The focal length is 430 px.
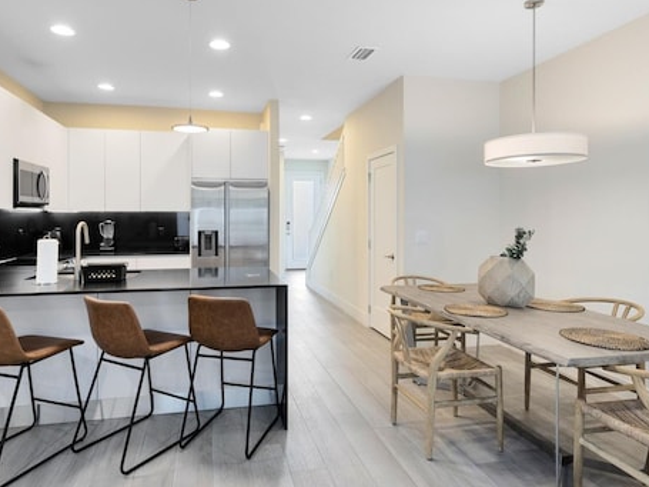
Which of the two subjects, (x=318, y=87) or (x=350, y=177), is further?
(x=350, y=177)

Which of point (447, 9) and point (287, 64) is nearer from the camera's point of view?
point (447, 9)

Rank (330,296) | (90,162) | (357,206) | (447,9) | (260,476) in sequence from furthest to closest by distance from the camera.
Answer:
(330,296) > (357,206) > (90,162) > (447,9) > (260,476)

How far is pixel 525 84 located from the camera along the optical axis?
4541mm

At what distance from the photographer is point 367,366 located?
4.13 m

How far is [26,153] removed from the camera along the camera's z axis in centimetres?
371

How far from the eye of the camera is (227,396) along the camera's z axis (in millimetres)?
3099

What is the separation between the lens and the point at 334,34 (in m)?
3.46

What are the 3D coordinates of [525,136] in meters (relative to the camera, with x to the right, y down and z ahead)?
(1.24, -0.67, 2.75)

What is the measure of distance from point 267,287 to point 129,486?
128cm

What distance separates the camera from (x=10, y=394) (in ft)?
8.65

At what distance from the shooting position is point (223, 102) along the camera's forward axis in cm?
535

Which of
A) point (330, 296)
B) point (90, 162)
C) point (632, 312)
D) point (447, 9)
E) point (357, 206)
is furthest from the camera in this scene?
point (330, 296)

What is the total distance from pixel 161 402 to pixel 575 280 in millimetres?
3677

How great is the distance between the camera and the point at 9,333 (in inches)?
82.2

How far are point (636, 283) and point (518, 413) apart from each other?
145 cm

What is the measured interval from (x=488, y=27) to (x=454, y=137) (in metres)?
1.44

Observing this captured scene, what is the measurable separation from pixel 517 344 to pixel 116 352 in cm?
210

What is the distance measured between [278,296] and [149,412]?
1198 millimetres

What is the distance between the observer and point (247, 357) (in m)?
3.08

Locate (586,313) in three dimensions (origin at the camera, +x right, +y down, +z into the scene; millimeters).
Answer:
(1604, 421, 2805)

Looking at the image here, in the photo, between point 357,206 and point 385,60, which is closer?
point 385,60

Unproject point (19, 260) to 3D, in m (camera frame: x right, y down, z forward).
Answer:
(-3.10, 0.17, 4.15)
